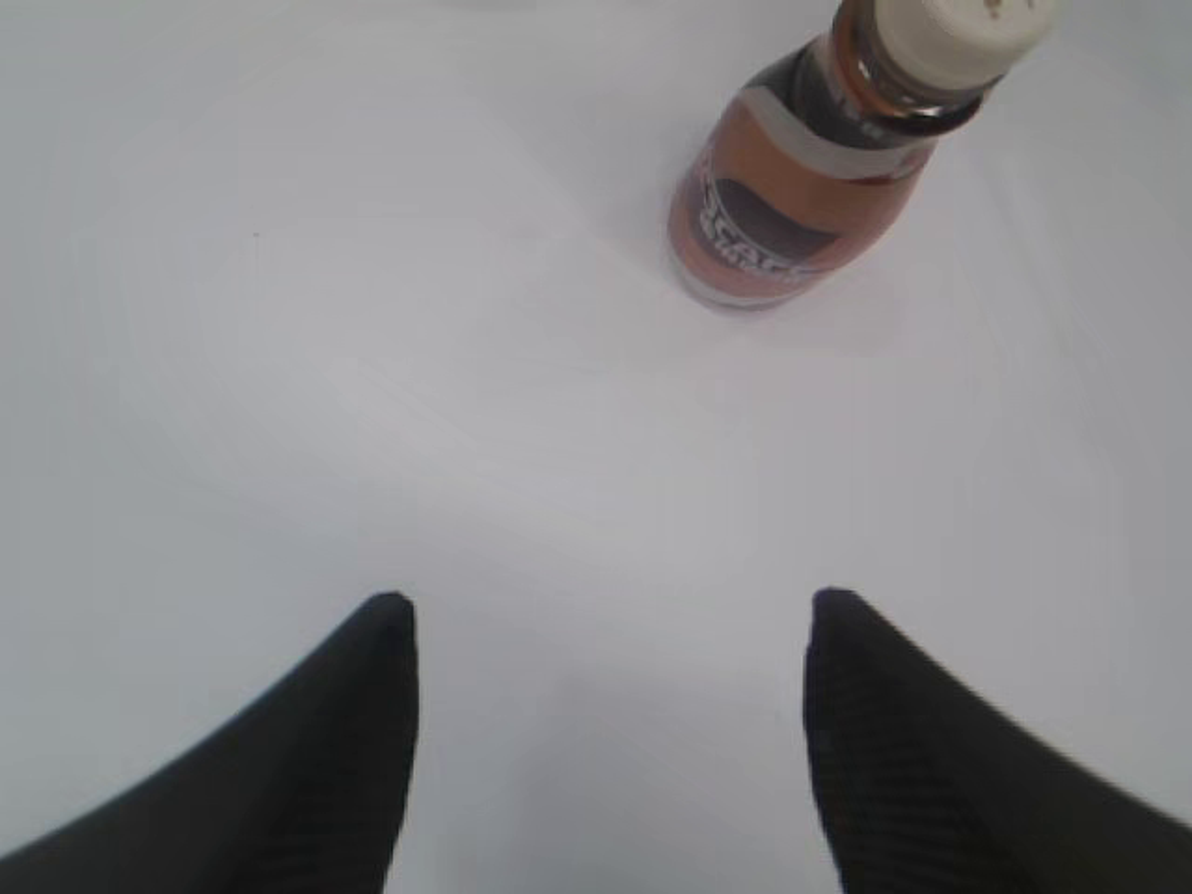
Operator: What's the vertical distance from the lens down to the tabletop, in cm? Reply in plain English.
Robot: The lens's height over the tabletop is 30.5 centimeters.
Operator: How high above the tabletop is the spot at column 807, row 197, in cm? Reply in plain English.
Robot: Relative to the tabletop, the height of the spot at column 807, row 197 is 9.4 centimeters.
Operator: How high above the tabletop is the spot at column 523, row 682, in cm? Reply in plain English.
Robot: Measured up from the tabletop, the spot at column 523, row 682 is at 0.0 centimeters.
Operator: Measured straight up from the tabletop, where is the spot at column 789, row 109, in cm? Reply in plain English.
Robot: Measured up from the tabletop, the spot at column 789, row 109 is at 10.4 centimeters.
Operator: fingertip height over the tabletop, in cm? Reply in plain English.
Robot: The fingertips are 18.3 centimeters off the tabletop.
